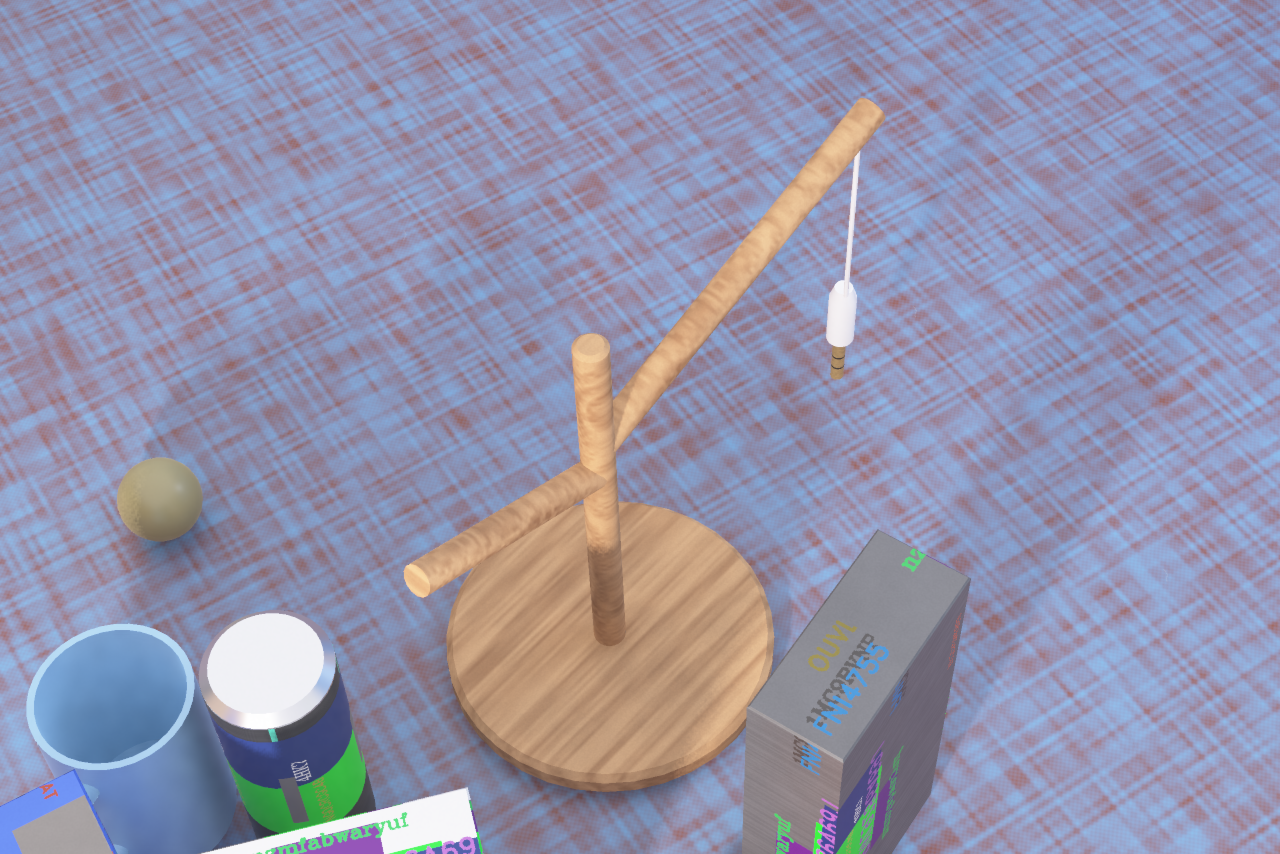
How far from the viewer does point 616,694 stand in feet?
3.081

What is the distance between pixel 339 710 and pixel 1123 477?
41.0 centimetres

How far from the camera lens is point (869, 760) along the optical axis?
774 mm

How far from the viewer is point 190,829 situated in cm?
89.0

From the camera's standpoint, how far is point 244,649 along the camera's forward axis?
818 millimetres

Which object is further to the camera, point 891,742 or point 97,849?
point 891,742

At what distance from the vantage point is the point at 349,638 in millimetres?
976

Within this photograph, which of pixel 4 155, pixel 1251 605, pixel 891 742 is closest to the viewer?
pixel 891 742

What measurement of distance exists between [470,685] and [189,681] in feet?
0.461

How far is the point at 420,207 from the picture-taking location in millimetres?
1138

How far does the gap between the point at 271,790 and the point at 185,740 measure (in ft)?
0.135

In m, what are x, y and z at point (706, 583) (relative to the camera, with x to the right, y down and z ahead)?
(0.031, 0.072, 0.973)

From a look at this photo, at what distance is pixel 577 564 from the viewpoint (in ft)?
3.219

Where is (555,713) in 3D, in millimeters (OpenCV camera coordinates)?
(-37, 127, 934)

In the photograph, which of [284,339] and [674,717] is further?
[284,339]

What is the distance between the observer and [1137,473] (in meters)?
1.022

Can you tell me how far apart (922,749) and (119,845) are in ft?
1.106

